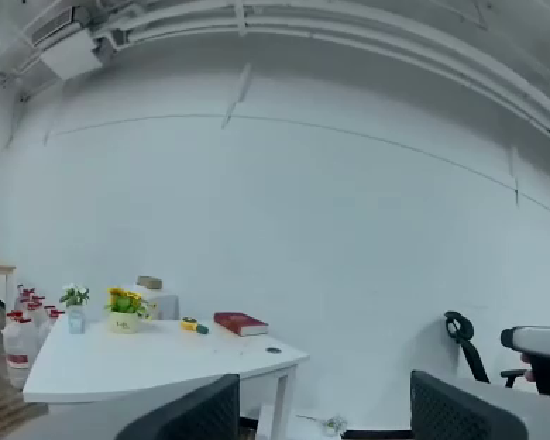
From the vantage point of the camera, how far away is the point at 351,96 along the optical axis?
5.315ft

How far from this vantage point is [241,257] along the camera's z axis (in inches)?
55.50

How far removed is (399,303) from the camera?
1155 millimetres

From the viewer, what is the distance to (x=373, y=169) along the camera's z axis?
141.8cm

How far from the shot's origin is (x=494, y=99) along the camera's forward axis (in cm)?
112.4

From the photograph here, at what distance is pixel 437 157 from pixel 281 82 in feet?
4.62

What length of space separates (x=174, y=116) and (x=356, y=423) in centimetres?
282.5

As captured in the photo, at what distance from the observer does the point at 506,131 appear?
1358mm

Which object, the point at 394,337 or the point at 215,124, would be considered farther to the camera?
the point at 215,124

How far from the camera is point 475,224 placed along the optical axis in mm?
1191

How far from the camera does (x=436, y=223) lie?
4.090ft

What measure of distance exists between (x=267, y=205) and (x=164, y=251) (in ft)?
2.66

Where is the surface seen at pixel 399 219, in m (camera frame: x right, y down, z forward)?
(0.835, -0.033, 1.297)

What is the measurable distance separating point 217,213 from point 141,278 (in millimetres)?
653

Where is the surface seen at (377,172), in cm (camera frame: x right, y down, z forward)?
(69.9, -36.0, 140.8)

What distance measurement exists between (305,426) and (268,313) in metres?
0.74

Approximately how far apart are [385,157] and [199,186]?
135.1 centimetres

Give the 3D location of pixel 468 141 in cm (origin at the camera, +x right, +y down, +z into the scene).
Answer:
(160.2, -79.3, 138.1)

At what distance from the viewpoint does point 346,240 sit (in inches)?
51.94

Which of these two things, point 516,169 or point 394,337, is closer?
point 394,337

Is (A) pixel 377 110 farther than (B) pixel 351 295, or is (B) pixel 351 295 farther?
(A) pixel 377 110
